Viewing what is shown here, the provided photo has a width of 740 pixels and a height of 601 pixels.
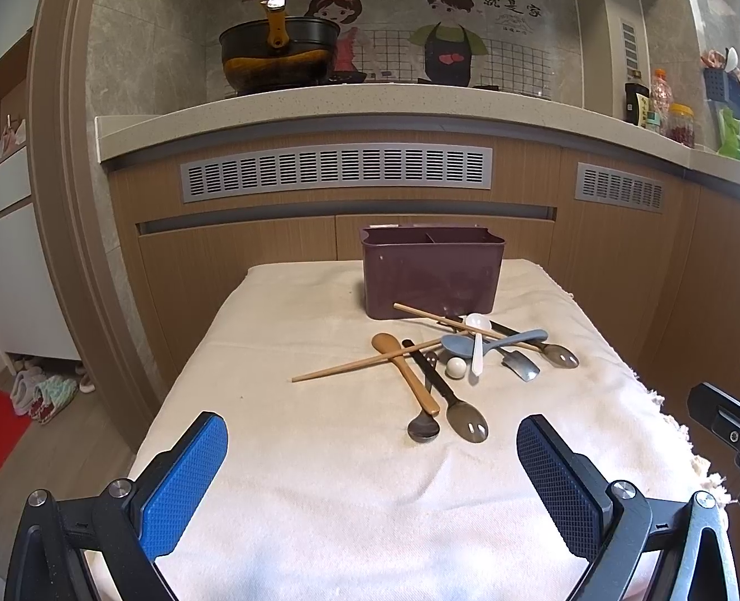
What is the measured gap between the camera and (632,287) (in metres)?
0.663

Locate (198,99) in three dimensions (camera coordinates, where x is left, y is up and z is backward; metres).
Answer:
(0.569, 0.677, -0.903)

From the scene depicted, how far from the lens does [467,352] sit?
1.144 feet

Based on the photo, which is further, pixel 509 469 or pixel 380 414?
pixel 380 414

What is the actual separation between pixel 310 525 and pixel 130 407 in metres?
0.731

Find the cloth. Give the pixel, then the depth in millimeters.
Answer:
(314, 494), 220 millimeters

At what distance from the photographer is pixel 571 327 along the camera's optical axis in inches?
15.72

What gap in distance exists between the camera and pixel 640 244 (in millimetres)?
615

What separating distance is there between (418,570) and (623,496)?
0.165 meters

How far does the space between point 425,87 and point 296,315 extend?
0.419 metres

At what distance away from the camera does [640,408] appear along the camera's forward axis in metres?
0.259

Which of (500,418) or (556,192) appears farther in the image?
(556,192)

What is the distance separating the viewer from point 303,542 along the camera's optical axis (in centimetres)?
18.4

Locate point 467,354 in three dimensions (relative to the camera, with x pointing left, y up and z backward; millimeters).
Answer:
(-102, -56, -347)

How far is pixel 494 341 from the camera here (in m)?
0.381

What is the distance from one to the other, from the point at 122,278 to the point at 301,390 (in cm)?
59.6

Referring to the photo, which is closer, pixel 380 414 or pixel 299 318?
pixel 380 414

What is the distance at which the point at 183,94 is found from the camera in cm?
80.0
